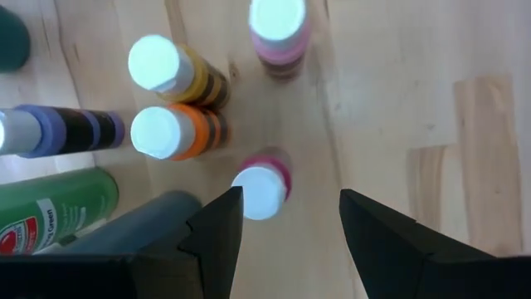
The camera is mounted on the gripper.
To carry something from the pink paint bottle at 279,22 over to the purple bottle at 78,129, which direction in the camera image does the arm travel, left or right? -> left
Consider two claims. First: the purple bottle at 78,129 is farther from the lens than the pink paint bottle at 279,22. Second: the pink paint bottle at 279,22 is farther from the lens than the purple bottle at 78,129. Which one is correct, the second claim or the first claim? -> the first claim
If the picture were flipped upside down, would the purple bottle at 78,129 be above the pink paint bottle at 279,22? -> yes
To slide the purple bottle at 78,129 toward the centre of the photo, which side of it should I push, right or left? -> left
